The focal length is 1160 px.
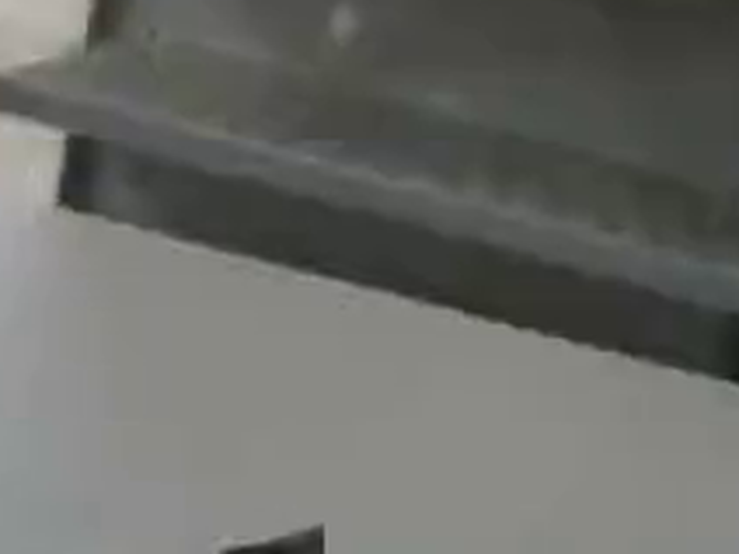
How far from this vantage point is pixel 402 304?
2.147 ft

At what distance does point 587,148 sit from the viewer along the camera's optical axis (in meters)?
1.522

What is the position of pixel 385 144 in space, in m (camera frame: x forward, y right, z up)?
(1.332, 0.022, 0.150)

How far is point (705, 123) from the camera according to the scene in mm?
1481

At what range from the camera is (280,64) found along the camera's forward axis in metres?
1.553

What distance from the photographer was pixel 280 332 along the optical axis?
0.574 meters

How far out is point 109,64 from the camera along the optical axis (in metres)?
1.381

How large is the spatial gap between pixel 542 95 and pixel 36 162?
0.652 meters

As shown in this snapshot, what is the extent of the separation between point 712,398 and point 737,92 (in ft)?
3.088

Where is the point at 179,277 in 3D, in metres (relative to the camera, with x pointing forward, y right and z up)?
(0.616, -0.095, 0.000)

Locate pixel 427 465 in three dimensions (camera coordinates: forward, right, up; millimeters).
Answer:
(478, 25, -78)

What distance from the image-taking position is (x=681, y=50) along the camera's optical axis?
146.3 cm

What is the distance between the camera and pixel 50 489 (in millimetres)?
400

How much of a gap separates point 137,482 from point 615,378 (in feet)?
0.970

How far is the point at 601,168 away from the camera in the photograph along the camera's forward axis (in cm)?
146.3

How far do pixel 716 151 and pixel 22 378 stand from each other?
3.922ft
